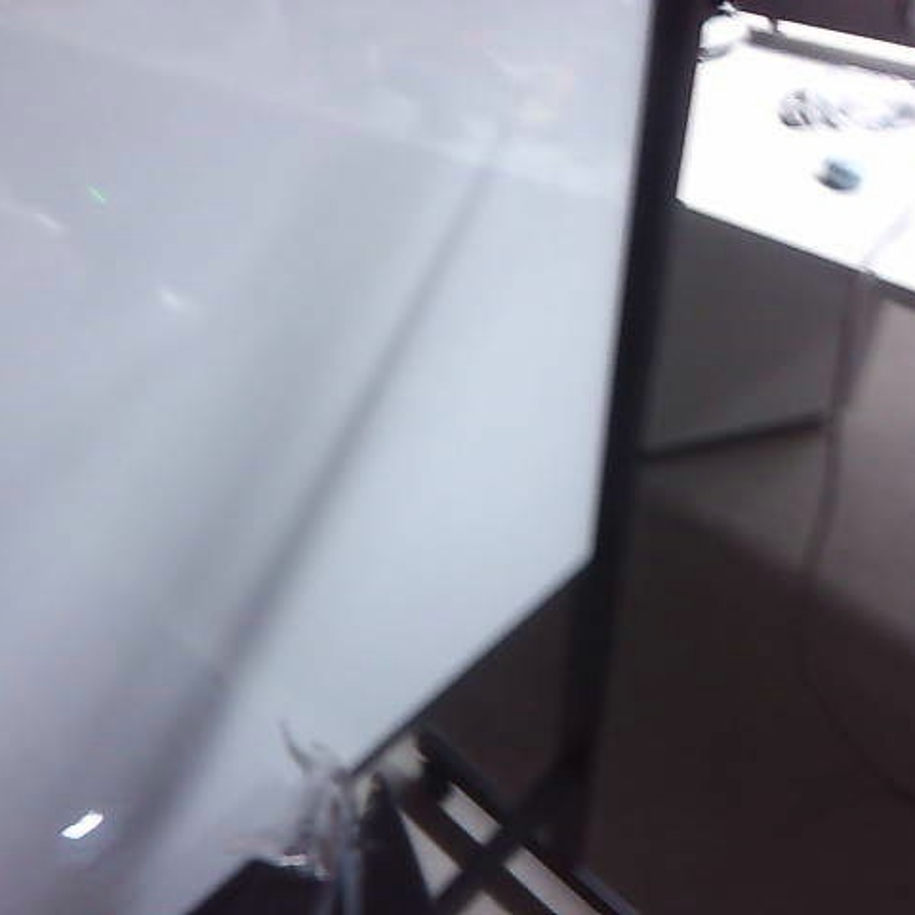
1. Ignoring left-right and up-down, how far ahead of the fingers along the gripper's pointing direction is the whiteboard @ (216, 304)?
264 mm
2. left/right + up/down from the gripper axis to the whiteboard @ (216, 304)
left by 81 mm; down by 33 mm
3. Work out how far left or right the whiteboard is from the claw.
left by 81 mm
